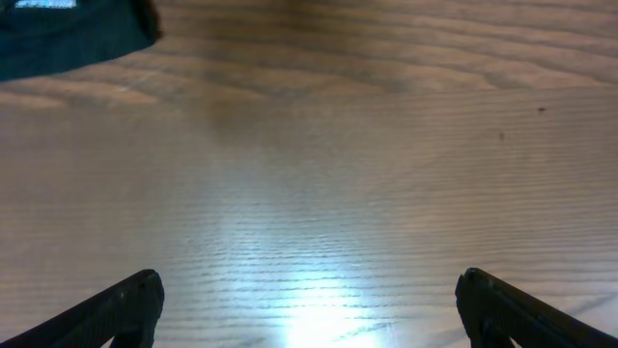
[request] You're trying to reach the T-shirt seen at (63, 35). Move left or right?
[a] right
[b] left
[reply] b
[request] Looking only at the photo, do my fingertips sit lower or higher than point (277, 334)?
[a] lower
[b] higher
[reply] b
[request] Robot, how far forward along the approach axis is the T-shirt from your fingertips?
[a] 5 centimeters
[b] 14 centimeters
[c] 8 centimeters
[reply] b
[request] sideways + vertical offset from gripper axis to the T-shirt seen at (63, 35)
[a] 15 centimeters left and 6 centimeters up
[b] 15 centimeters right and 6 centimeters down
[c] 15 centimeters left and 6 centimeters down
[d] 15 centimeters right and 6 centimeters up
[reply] a
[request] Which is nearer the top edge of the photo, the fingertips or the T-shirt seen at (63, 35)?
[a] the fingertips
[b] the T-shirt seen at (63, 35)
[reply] b
